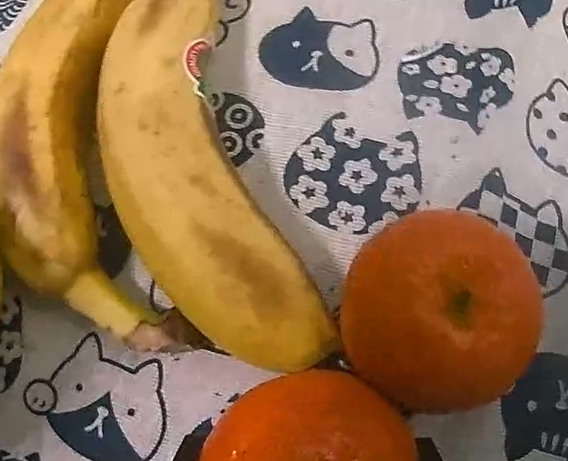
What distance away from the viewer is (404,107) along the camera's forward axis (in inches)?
5.72

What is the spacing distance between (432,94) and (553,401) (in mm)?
100

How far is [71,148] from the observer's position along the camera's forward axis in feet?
0.437

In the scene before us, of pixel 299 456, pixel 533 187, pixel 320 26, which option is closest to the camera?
pixel 299 456

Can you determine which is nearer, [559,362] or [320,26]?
[559,362]

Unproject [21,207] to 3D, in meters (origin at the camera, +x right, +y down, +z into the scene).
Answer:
(-0.075, -0.010, 0.123)

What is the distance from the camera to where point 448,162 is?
137 mm

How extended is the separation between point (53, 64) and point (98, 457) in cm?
12.1

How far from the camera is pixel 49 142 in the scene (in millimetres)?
128

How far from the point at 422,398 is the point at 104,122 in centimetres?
10.7

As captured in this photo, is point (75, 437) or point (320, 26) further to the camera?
point (320, 26)

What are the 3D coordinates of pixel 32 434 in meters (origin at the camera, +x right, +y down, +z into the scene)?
(-0.081, 0.060, 0.127)

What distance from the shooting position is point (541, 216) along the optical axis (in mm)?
129

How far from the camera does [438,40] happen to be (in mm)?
149

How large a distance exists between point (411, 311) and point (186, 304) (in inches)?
2.13

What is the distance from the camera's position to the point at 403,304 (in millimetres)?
92

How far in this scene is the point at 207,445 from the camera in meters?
0.092
